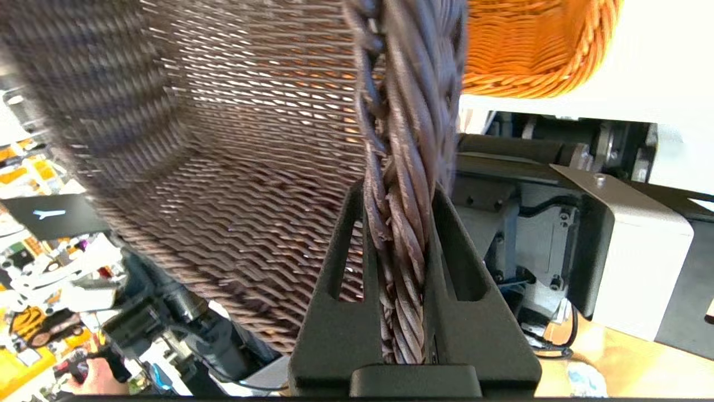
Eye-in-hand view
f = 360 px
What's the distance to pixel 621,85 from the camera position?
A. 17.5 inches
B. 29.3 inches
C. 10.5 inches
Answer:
C.
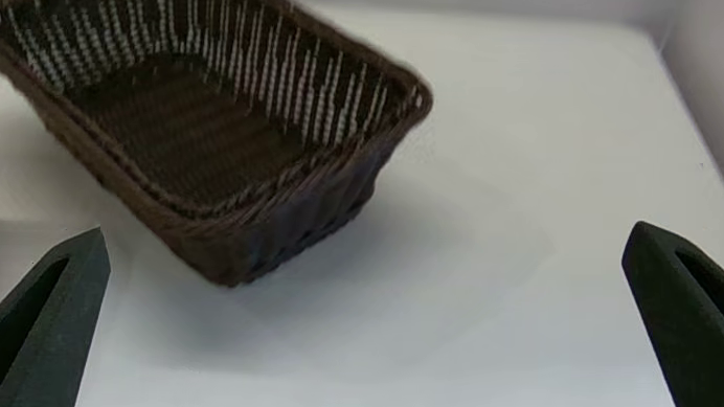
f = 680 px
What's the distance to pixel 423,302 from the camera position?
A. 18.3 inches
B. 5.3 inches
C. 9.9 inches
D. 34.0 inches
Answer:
A.
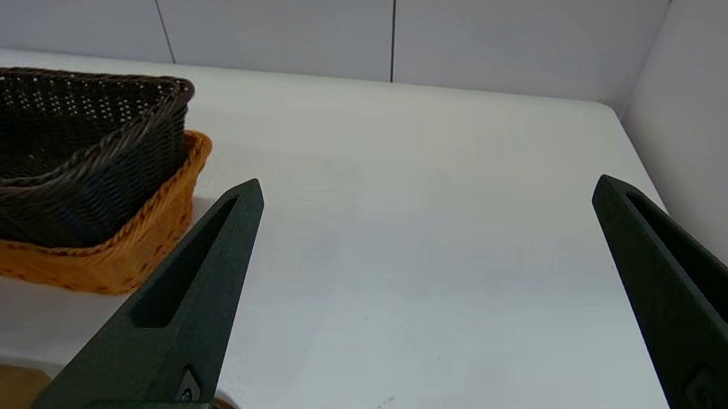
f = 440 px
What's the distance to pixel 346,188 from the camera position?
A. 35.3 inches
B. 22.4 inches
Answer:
B.
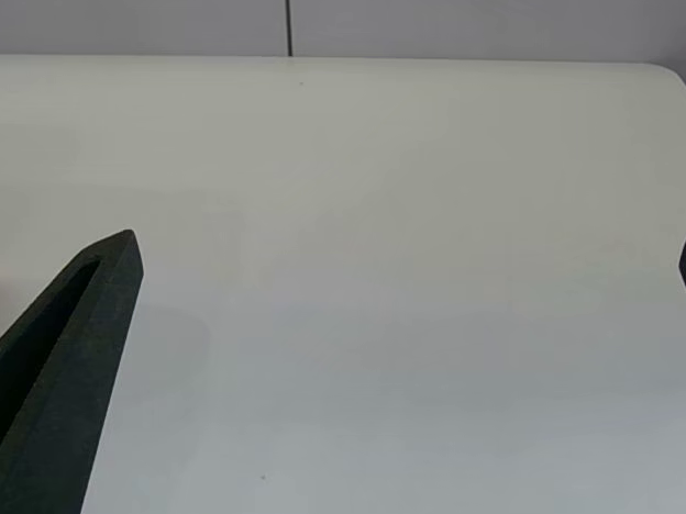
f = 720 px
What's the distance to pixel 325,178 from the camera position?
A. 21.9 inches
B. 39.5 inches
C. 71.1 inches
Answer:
A.
